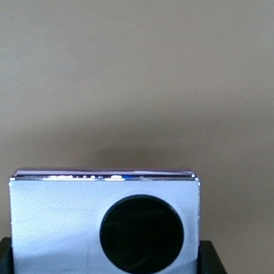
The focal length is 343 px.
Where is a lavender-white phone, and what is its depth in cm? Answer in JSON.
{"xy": [106, 250], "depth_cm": 13.0}
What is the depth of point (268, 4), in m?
0.259
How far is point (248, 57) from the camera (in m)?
0.259
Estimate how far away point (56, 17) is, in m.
0.233
